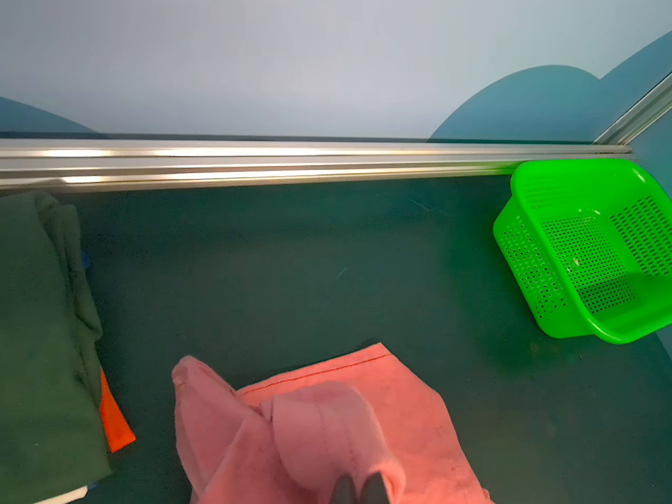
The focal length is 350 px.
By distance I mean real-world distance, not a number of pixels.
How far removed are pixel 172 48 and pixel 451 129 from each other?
369 millimetres

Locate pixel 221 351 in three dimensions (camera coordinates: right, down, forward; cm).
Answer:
(-11.3, 9.4, 35.7)

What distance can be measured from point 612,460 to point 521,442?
0.494 feet

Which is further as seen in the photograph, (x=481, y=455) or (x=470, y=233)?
(x=470, y=233)

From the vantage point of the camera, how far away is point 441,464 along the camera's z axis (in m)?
0.366

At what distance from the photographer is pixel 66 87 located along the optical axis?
305 mm

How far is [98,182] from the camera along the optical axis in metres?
0.331

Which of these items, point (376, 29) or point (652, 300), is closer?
point (376, 29)

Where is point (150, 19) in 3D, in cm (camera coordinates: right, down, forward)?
(-13.4, -15.8, 28.1)

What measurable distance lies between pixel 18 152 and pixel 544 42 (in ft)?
1.768

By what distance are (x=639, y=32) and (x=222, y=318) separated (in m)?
0.616

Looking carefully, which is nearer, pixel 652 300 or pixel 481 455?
pixel 481 455

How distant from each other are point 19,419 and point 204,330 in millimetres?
147

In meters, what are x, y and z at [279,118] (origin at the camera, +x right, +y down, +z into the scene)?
(-0.060, -0.134, 0.402)

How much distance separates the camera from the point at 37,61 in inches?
11.14

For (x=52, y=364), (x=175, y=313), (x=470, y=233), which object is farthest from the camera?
(x=470, y=233)

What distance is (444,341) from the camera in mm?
438

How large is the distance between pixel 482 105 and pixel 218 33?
35.3 cm

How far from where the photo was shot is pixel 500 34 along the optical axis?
0.392 meters

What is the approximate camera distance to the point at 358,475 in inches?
3.46

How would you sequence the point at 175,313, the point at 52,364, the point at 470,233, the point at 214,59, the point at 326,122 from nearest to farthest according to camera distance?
the point at 52,364
the point at 214,59
the point at 175,313
the point at 326,122
the point at 470,233

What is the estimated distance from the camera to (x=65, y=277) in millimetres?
266

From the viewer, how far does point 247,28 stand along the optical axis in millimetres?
307
